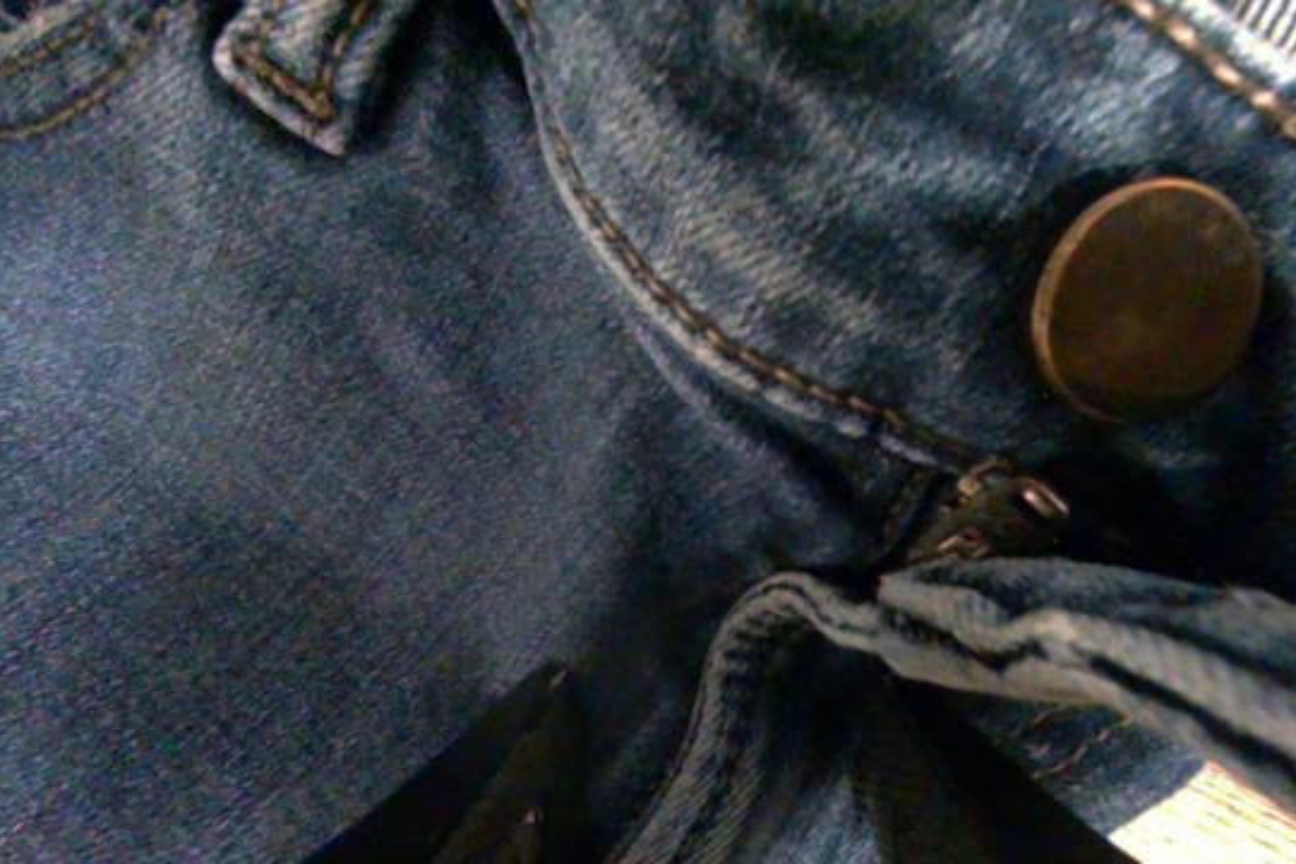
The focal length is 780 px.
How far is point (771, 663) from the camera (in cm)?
9.1
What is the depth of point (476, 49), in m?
0.114
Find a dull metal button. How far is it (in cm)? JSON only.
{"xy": [1146, 294], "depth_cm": 8.1}
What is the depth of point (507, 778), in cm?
7.0
